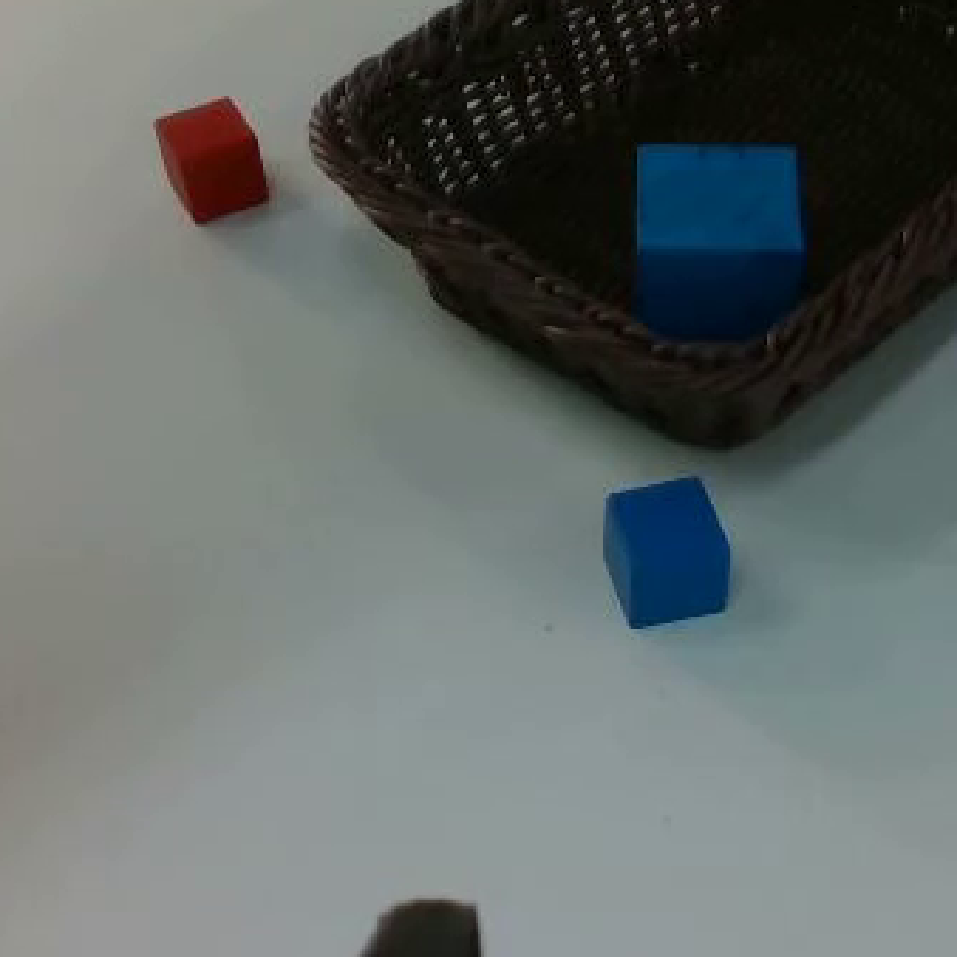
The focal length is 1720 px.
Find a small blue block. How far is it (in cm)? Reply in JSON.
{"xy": [666, 553], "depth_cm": 48.2}
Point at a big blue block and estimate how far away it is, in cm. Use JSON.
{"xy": [717, 205], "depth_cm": 52.0}
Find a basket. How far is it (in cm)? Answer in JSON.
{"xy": [918, 7], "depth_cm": 67.9}
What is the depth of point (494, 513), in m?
0.529
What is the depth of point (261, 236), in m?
0.623
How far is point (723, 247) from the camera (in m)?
0.510
